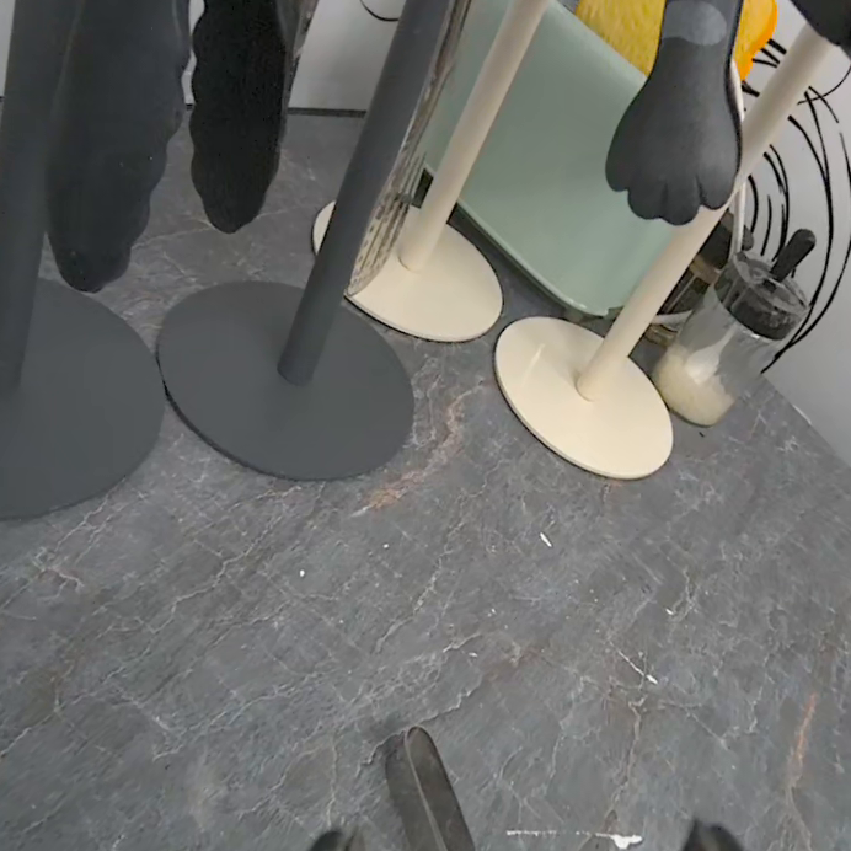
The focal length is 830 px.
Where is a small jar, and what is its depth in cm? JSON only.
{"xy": [752, 309], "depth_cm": 56.1}
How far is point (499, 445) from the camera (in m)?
0.50
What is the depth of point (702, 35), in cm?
26.4
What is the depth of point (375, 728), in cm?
34.7
